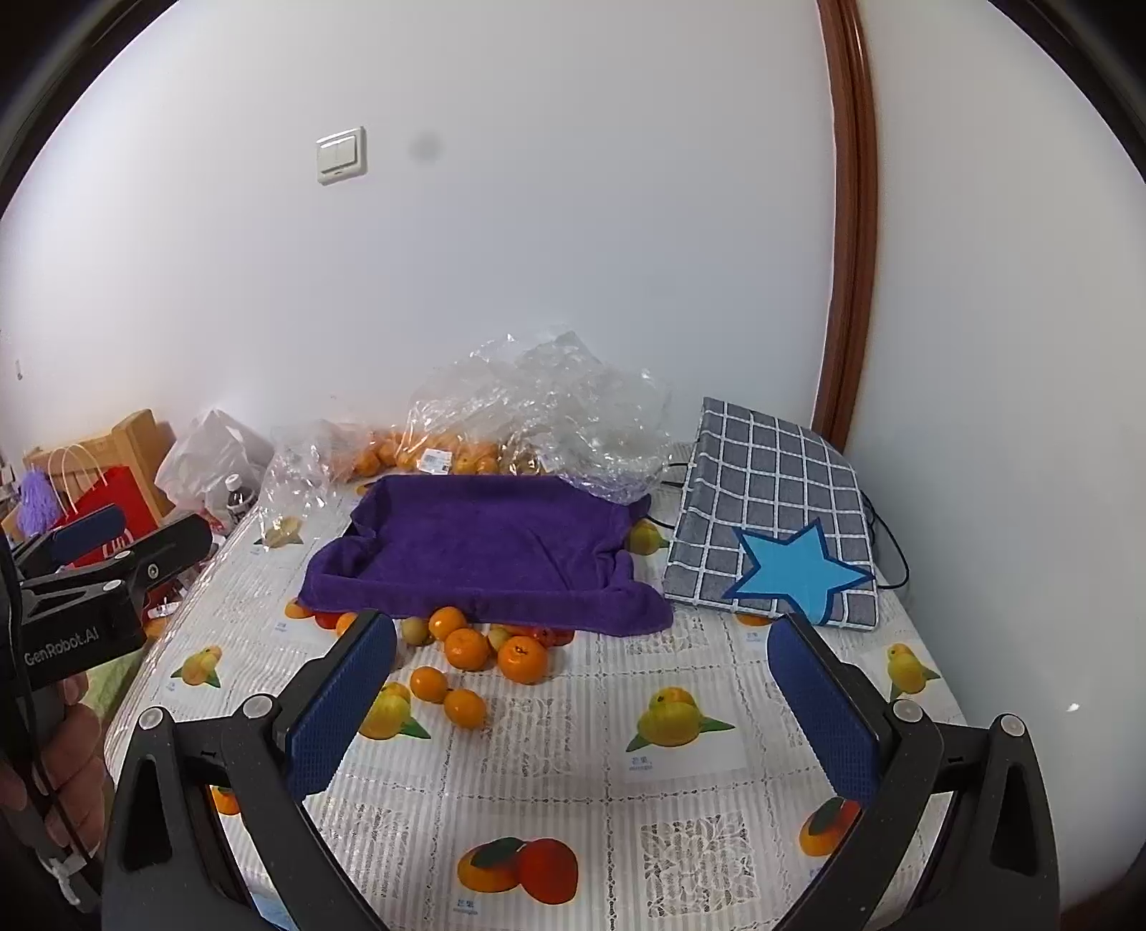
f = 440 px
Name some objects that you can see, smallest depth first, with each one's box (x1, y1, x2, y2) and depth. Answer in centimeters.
- orange fruit: [443, 689, 486, 729]; 30.9 cm
- orange fruit: [409, 666, 449, 704]; 32.8 cm
- orange fruit: [498, 635, 547, 685]; 34.3 cm
- orange fruit: [444, 627, 490, 672]; 35.8 cm
- orange fruit: [428, 607, 467, 641]; 38.4 cm
- white light switch: [316, 127, 366, 184]; 46.8 cm
- purple towel: [299, 475, 672, 635]; 49.0 cm
- gray checkered cloth: [663, 398, 879, 629]; 54.1 cm
- clear plastic bottle: [225, 473, 256, 526]; 59.2 cm
- clear plastic bag: [395, 332, 670, 503]; 64.9 cm

